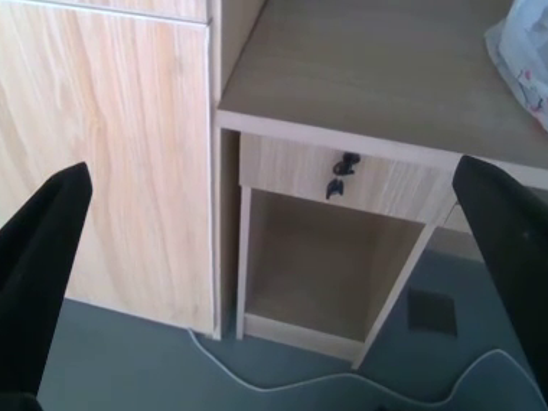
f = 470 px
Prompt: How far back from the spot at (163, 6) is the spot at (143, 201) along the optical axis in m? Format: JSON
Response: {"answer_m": 0.230}

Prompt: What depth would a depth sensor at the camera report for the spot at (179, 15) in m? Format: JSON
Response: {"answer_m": 0.465}

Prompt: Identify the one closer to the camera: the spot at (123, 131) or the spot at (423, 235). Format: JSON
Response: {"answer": "spot at (123, 131)"}

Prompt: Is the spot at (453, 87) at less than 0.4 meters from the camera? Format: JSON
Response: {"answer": false}

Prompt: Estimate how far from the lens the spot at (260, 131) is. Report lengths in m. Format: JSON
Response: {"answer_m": 0.557}

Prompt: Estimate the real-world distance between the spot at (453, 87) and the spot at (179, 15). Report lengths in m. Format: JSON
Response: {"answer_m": 0.352}

